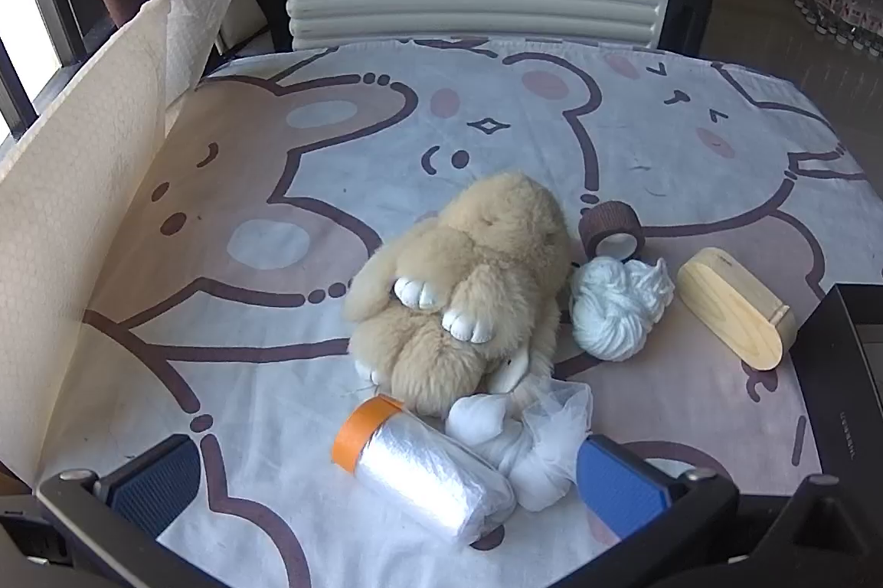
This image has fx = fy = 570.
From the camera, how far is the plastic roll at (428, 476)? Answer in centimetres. 26.9 centimetres or so.
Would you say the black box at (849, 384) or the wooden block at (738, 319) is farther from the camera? The farther one is the wooden block.
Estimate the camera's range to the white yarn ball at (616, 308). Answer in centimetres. Somewhere near 31.6 centimetres.
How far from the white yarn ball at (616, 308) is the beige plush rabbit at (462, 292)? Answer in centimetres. I get 9.7 centimetres.
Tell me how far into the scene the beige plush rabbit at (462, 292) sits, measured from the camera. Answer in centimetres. 29.7 centimetres.
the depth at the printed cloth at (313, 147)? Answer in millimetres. About 484 millimetres from the camera.
